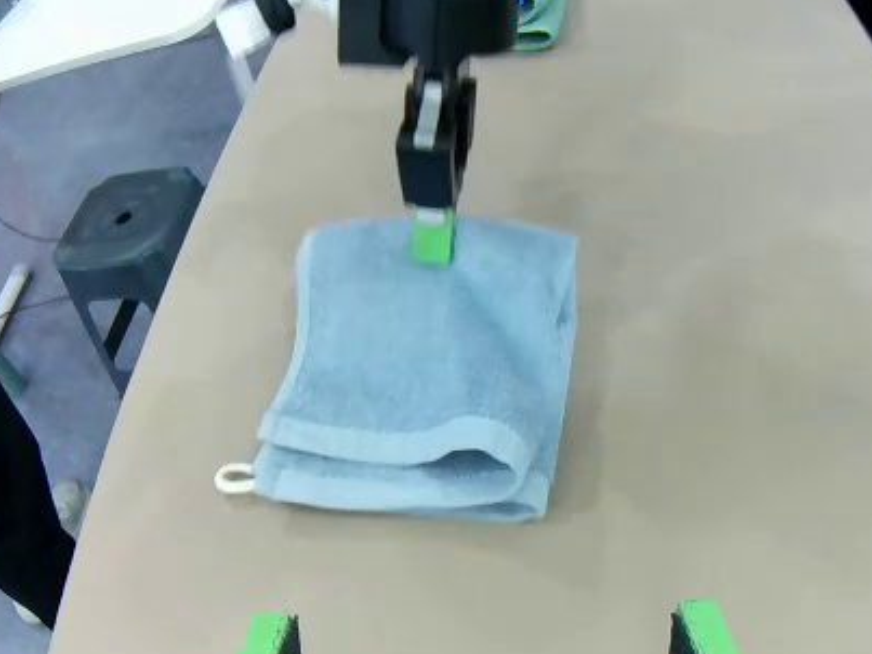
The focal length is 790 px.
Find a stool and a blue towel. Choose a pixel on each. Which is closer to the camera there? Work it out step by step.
Stool: at (115, 252), depth ≈ 128.2 cm
Blue towel: at (418, 403), depth ≈ 41.6 cm
Depths: 41.6 < 128.2
Closer: blue towel
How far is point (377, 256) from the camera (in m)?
0.45
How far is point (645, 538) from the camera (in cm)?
40.0
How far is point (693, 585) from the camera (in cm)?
38.3
